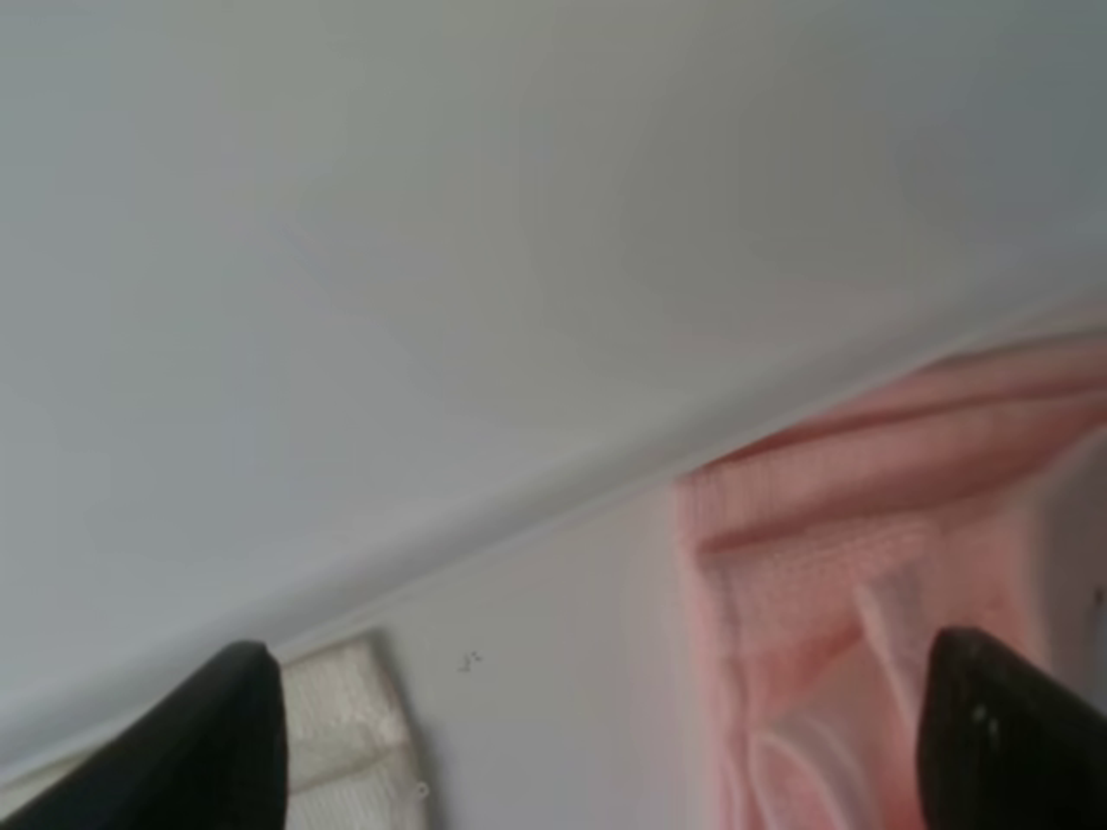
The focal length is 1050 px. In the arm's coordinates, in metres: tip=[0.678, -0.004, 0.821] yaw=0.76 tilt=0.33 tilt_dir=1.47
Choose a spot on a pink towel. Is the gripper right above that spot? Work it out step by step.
Pink towel: pixel (905, 514)
Where the gripper would land: (469, 492)
Gap right in the picture ≈ 0.091 m
Gap up in the picture ≈ -0.009 m
Picture right, in the arm's axes = (cos(yaw), sin(yaw)) = (cos(0.76), sin(0.76)) = (0.725, 0.689)
Picture up, in the arm's axes = (-sin(yaw), cos(yaw)) = (-0.689, 0.725)
Move = gap right · picture right + gap up · picture up = 0.091 · (0.725, 0.689) + (-0.009) · (-0.689, 0.725) = (0.072, 0.056) m
Target = tip + move = (0.678, -0.004) + (0.072, 0.056) = (0.750, 0.052) m
Length of the move = √(0.072² + 0.056²) = 0.091 m
Lined up (within 0.02 m)? 0.091 ≥ 0.02, so no
